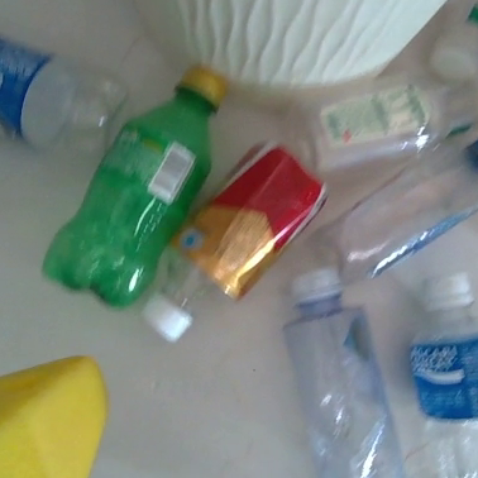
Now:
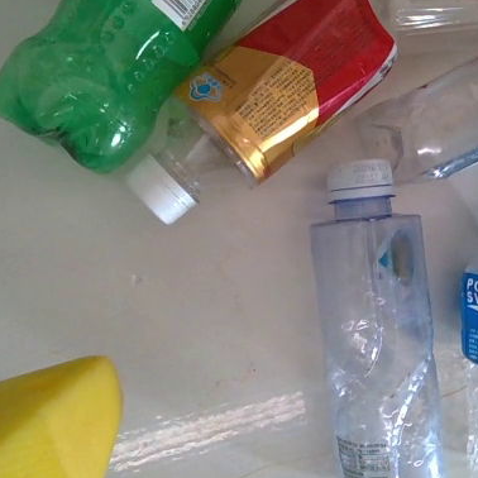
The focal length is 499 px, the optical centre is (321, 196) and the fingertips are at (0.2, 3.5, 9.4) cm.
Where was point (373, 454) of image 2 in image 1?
out of view
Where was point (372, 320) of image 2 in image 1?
[335, 392]
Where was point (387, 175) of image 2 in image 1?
[333, 280]
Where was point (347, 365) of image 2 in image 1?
[323, 431]
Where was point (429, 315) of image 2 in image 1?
[380, 382]
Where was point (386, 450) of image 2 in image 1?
out of view
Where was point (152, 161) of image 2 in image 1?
[158, 296]
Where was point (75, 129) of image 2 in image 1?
[103, 281]
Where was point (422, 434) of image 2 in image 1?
out of view
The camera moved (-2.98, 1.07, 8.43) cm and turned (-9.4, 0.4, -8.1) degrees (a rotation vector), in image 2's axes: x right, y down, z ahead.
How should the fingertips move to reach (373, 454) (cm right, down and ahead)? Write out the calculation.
Match in image 1: out of view, so can't triangulate
Depth ~ 21.8 cm
Right of the camera = (x - centre x) * depth / focal length = (373 - 321) * 21.8 / 499 = 2.3 cm
Down from the camera = (y - centre y) * depth / focal length = (454 - 196) * 21.8 / 499 = 11.3 cm
From the fingertips = (right, down, depth) - fingertips = (2.3, 11.3, 21.8) - (0.2, 3.5, 9.4) = (2.1, 7.8, 12.4) cm
Between the fingers? no
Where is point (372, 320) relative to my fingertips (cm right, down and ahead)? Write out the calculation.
Match in image 1: (335, 392)
Lens distortion: small
Without the rotation = (335, 392) rotated by (9.4, -0.4, 8.1) degrees = (310, 302)
Parallax in x = 310 - 372 = -62 px
Pixels from centre = 310 - 321 = -11 px
Depth = (focal length * move right - pixels from centre * move ahead) / parallax = (499 * (-2.98) - (-11) * 8.43) / (-62) = (-1487.02 - (-92.73)) / (-62) = -1394.29 / (-62) = 22.5 cm
Right of the camera = (x - centre x) * depth / focal length = (372 - 321) * 22.5 / 499 = 2.3 cm
Down from the camera = (y - centre y) * depth / focal length = (320 - 196) * 22.5 / 499 = 5.6 cm
From the fingertips = (right, down, depth) - fingertips = (2.3, 5.6, 22.5) - (0.2, 3.5, 9.4) = (2.1, 2.1, 13.1) cm
Between the fingers? no
